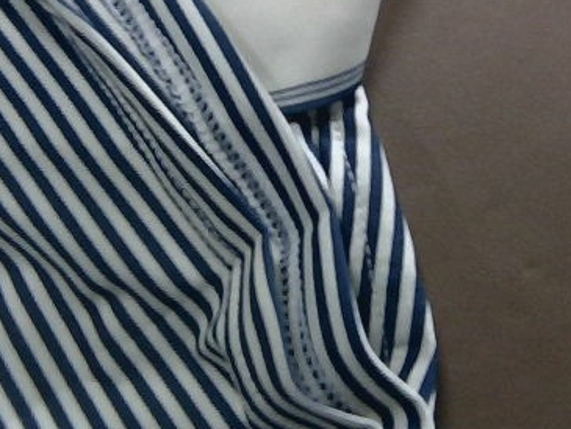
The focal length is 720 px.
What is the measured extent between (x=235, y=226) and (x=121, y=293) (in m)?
0.03

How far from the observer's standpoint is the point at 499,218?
16.8cm

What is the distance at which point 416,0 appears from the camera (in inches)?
6.83

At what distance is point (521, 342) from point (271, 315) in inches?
2.25

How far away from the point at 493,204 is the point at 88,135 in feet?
0.33

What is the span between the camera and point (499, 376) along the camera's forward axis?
167 millimetres

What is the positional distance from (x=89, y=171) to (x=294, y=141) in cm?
5.1

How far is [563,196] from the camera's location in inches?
6.49

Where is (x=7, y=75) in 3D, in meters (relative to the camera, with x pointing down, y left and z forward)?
(-0.035, 0.070, 0.183)

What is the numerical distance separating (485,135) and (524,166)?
0.45 inches

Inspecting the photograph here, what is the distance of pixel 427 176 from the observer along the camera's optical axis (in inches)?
6.76

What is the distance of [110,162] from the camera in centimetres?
17.9

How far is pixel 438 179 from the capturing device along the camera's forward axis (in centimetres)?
17.1

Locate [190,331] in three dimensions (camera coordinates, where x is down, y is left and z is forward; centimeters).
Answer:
(2.8, 2.3, 17.7)

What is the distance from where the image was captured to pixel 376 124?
0.574 feet

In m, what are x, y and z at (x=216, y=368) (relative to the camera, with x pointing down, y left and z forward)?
(0.036, 0.016, 0.175)

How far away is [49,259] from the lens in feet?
0.59

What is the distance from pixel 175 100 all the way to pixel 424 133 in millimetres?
61
